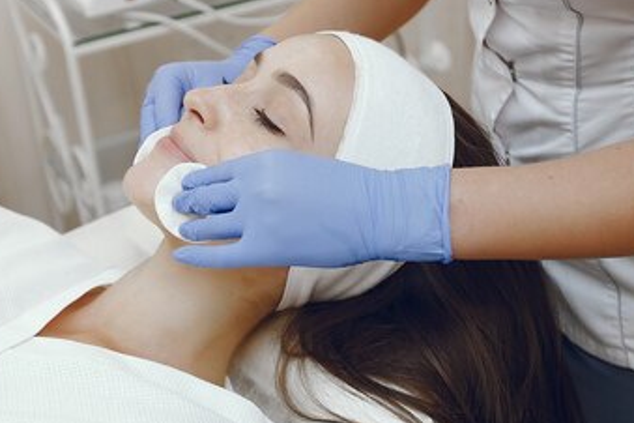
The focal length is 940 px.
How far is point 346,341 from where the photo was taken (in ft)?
3.56

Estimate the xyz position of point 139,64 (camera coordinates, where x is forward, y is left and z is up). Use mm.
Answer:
(2115, 400, 330)

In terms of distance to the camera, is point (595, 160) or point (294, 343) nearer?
point (595, 160)

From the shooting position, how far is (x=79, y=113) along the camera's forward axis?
1640 mm

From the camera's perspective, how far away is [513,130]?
1114mm

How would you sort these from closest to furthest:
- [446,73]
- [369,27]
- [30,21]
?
[369,27] → [30,21] → [446,73]

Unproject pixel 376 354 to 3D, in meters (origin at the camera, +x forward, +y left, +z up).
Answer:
(1.07, -0.07, -0.16)

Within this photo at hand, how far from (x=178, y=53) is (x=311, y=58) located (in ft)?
3.76

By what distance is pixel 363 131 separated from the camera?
1.02 m

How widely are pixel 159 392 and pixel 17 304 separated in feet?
0.80

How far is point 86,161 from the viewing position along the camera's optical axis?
1.74 meters

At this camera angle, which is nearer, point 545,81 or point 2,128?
point 545,81

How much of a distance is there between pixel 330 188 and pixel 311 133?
173mm

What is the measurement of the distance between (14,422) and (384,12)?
75 centimetres

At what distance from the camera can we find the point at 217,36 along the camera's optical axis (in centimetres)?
216

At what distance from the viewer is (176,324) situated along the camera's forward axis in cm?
105

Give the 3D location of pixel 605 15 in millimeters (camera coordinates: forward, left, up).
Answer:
(923, -272, 185)

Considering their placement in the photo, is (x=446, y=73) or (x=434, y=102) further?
(x=446, y=73)

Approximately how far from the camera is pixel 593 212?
817 millimetres

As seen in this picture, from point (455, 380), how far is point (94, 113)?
1.34 m

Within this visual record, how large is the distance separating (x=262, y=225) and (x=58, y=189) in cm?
132

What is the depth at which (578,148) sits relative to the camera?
1029 millimetres

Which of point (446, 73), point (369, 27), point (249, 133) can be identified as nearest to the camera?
point (249, 133)
